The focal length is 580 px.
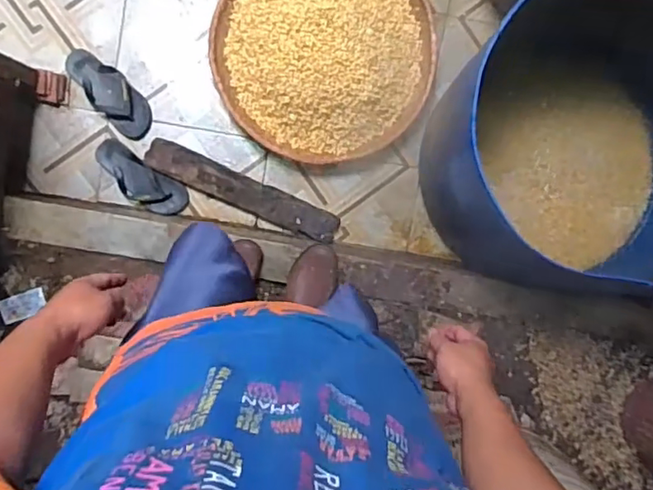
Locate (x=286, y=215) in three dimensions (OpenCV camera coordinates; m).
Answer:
(-0.100, -0.073, 1.443)

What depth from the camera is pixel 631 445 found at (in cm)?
140.2

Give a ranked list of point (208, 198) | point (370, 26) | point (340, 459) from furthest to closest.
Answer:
point (208, 198) → point (370, 26) → point (340, 459)

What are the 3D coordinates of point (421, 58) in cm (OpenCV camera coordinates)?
(23.9, -46.6, 144.0)

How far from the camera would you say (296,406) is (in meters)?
0.369

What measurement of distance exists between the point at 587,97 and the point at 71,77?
1.247 metres

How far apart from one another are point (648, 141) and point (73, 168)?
1.393 meters

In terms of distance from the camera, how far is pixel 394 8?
141.0cm

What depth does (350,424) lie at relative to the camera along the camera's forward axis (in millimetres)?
376

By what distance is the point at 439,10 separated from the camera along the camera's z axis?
146.1cm

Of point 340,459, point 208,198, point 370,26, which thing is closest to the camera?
point 340,459

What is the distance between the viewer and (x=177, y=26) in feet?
4.697

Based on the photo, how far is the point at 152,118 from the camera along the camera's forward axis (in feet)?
4.756

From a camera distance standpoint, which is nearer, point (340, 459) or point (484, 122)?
point (340, 459)

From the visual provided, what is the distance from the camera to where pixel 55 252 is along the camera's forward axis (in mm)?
1322

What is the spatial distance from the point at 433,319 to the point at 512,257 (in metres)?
0.237

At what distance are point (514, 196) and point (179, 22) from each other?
0.934 meters

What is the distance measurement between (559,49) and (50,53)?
1.222 metres

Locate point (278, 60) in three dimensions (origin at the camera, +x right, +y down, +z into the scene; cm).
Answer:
(-11.3, -42.8, 134.2)

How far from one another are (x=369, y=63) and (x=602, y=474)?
3.764 feet

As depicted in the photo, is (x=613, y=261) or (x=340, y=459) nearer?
(x=340, y=459)

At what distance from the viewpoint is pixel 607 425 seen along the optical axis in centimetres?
142.2
